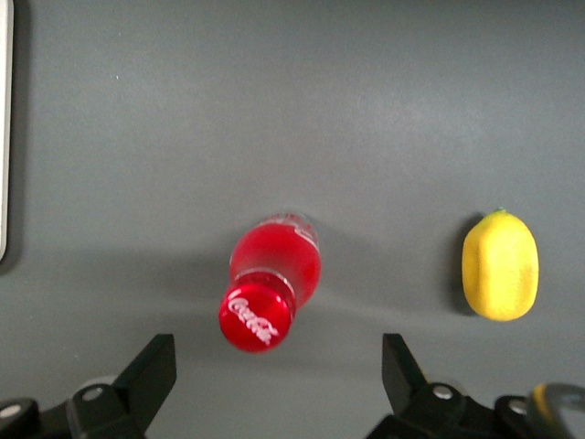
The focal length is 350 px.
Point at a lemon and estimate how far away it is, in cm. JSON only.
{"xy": [500, 255], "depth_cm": 25.5}
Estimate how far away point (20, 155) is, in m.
0.304
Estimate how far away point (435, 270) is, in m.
0.303
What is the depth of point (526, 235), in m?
0.257
